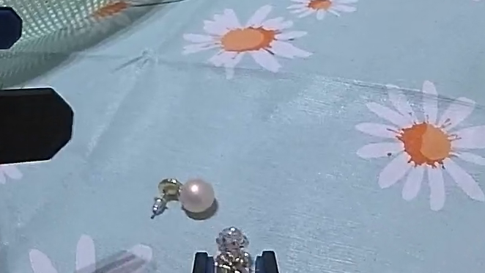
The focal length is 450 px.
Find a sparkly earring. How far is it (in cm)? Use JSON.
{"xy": [196, 194], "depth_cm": 15.0}
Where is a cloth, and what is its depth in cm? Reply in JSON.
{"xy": [465, 95], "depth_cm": 16.2}
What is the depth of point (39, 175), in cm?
17.3
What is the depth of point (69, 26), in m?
0.257
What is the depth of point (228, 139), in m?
0.170
